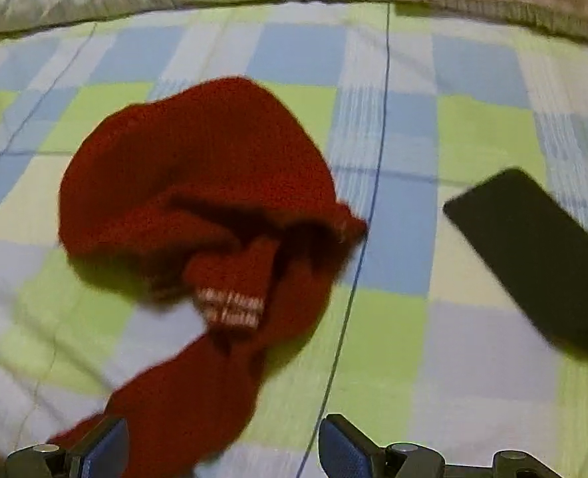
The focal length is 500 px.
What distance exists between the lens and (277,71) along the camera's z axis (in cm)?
73.2

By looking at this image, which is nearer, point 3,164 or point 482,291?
point 482,291

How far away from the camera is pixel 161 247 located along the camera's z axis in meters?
0.466

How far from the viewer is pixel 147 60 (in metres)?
0.800

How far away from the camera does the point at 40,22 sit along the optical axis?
925mm

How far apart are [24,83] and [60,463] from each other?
94.3cm

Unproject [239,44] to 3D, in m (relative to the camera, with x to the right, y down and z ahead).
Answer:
(-0.081, -0.327, 0.789)

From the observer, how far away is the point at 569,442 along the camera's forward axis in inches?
14.73

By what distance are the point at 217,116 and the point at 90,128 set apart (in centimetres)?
30.2

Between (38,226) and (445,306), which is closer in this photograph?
(445,306)

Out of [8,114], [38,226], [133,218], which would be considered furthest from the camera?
[8,114]

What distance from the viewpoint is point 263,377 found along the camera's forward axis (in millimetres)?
439

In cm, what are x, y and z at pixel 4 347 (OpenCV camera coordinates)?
(-31.9, 11.5, 47.3)

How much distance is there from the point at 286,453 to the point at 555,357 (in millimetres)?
274

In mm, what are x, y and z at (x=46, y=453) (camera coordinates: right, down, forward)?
(-48, 42, 82)

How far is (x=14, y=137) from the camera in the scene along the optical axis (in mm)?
722

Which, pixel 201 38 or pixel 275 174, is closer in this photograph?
pixel 275 174

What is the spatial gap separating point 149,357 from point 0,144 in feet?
1.690

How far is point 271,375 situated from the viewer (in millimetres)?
440

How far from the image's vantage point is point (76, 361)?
458 mm

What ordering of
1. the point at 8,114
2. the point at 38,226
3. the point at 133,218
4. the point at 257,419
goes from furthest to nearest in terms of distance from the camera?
the point at 8,114 → the point at 38,226 → the point at 133,218 → the point at 257,419

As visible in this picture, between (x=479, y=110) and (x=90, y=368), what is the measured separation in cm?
59.3

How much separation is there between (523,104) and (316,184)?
0.385 meters
